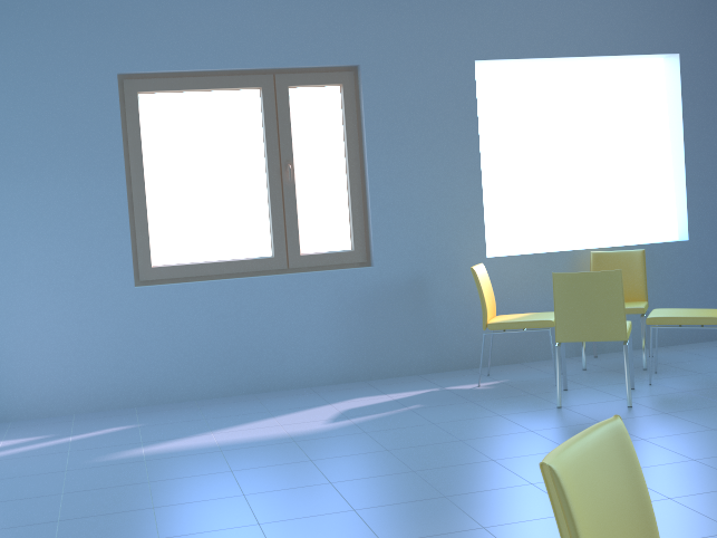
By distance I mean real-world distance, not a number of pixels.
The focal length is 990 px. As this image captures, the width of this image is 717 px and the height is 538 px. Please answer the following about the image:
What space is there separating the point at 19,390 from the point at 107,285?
78 centimetres

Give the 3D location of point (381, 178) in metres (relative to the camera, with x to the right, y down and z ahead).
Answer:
(0.15, -0.57, 6.21)

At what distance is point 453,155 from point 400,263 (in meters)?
0.77

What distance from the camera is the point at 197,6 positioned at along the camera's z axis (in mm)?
5873

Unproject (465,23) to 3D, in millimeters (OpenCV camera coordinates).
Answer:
(682, -1561, 6297)

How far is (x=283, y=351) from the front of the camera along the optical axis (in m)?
6.10

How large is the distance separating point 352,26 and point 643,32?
201cm

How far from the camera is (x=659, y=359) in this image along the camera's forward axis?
627 centimetres

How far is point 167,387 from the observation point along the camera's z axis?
5931 millimetres

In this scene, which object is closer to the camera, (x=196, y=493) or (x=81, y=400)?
(x=196, y=493)

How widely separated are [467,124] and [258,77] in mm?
1369

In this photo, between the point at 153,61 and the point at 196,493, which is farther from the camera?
the point at 153,61

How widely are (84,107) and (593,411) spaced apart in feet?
10.9

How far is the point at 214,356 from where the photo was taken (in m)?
6.00

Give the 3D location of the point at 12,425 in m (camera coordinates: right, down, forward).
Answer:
(-1.96, 0.89, 5.60)

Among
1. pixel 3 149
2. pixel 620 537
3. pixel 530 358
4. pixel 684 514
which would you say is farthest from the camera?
pixel 530 358

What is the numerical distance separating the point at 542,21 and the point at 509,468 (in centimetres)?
345

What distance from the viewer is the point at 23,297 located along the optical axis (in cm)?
570

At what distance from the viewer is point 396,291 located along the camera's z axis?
20.6 ft

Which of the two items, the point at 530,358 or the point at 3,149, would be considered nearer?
the point at 3,149

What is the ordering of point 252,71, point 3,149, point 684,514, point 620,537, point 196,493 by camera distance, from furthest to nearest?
point 252,71 → point 3,149 → point 196,493 → point 684,514 → point 620,537

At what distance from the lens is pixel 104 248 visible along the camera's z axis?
19.0 ft

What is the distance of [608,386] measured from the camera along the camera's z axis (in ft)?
18.2
